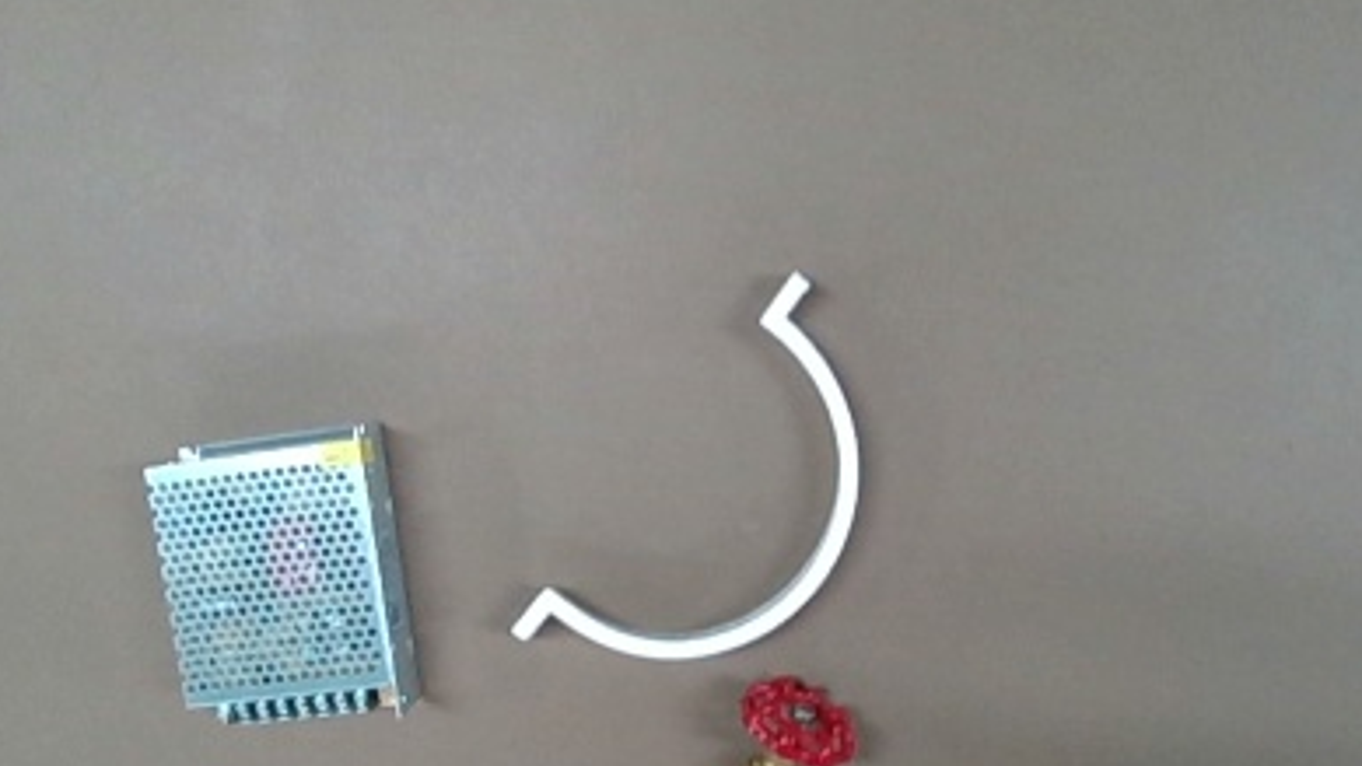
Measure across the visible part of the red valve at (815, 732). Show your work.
Actual size ~ 5.1 cm
Edge pixels: (751, 689), (853, 757)
Size in the image = sqrt((853 - 751)**2 + (757 - 689)**2) = 123 px
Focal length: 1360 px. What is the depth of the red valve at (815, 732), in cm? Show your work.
Depth = focal length * actual size / size in the image = 1360 * 5.1 / 123 = 56.4 cm
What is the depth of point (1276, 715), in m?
0.585
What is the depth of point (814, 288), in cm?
58.7
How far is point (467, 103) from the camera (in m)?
0.597
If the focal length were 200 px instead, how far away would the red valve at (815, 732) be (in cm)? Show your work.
Depth = focal length * actual size / size in the image = 200 * 5.1 / 123 = 8.3 cm
